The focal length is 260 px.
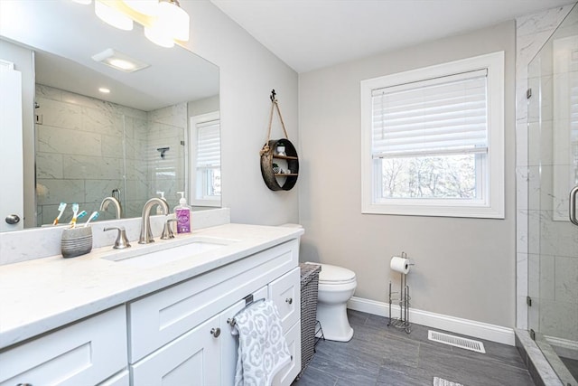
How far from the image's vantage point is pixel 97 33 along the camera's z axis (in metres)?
1.14

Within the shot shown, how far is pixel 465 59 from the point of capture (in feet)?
6.59

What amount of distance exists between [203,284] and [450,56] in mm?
2409

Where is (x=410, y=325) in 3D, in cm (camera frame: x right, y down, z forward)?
(101, 110, 215)

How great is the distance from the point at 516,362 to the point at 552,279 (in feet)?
1.91

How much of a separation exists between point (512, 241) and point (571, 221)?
0.50 m

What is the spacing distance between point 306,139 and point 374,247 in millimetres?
1240

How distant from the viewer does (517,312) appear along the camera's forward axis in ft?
6.16

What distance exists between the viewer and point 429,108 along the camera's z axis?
2156 millimetres

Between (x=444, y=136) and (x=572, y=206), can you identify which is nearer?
(x=572, y=206)

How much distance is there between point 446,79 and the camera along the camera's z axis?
2086 millimetres

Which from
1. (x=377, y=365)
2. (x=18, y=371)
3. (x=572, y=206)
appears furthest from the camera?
(x=377, y=365)

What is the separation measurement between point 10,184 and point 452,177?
261 cm

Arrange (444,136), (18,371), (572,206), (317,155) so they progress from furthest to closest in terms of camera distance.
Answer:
(317,155)
(444,136)
(572,206)
(18,371)

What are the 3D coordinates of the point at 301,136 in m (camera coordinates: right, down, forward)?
(0.13, -0.59, 2.71)

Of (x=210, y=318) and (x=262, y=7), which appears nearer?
(x=210, y=318)

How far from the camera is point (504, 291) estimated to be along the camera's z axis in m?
1.91

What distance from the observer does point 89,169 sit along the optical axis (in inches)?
42.6

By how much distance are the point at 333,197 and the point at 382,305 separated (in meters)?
1.07

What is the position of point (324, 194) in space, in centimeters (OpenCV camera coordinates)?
(36, 2, 259)

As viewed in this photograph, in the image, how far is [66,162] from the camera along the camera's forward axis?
101cm

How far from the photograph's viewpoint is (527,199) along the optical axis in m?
1.84

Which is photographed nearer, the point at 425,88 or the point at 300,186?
the point at 425,88
